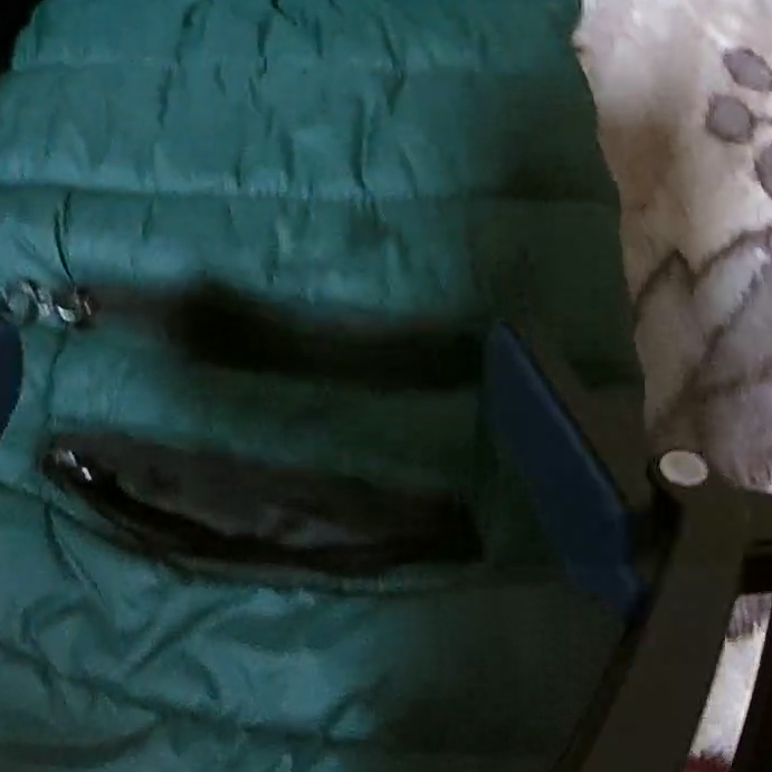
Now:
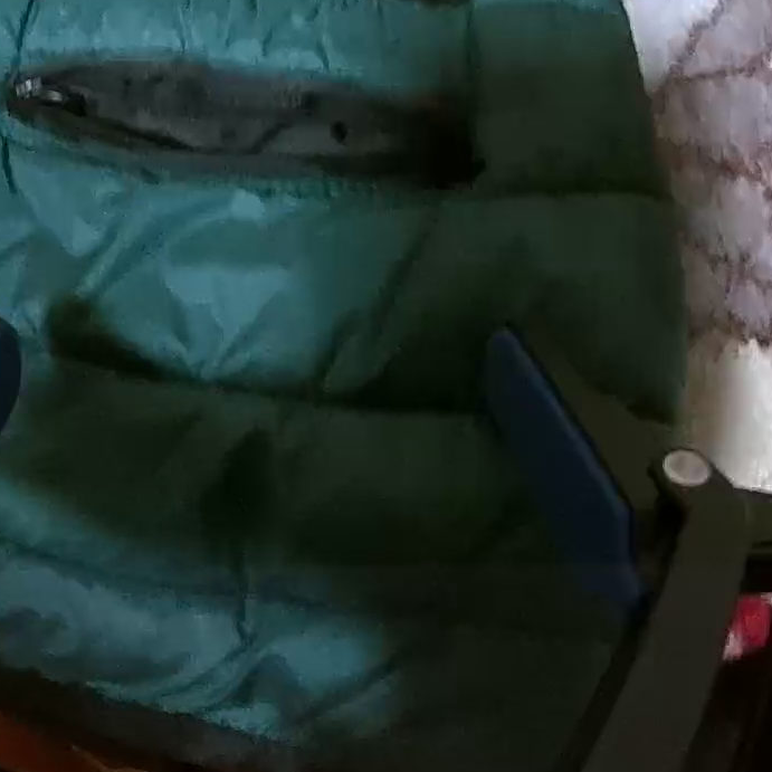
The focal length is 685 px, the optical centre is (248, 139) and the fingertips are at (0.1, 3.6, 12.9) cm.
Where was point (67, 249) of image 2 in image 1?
[115, 623]
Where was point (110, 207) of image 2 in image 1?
[149, 595]
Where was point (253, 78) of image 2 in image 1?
[271, 474]
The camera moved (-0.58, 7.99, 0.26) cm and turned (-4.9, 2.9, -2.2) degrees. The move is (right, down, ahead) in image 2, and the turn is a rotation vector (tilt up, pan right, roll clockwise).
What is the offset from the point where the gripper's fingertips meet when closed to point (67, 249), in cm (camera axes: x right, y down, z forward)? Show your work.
Same point in image 1: (115, 623)
Lens distortion: too large to triangulate
Estimated depth ≈ 13.8 cm
Right of the camera ≈ -3.8 cm
Down from the camera ≈ 2.3 cm
Offset = (right, down, depth) - fingertips = (-3.8, 2.3, 13.8) - (0.1, 3.6, 12.9) = (-3.9, -1.3, 0.9) cm
Between the fingers? maybe
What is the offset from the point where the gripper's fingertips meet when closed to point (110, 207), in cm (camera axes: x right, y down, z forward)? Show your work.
Same point in image 1: (149, 595)
Lens distortion: too large to triangulate
Estimated depth ≈ 14.1 cm
Right of the camera = (x - centre x) * depth / focal length = (110 - 248) * 14.1 / 685 = -2.8 cm
Down from the camera = (y - centre y) * depth / focal length = (207 - 139) * 14.1 / 685 = 1.4 cm
Offset = (right, down, depth) - fingertips = (-2.8, 1.4, 14.1) - (0.1, 3.6, 12.9) = (-2.9, -2.2, 1.2) cm
Between the fingers? no
